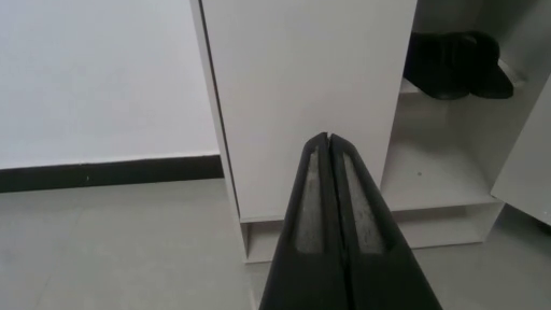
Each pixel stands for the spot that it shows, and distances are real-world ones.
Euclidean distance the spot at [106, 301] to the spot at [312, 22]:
56 cm
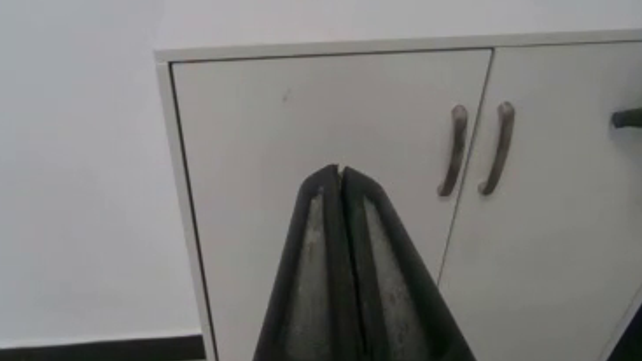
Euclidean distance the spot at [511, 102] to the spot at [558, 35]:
5 cm
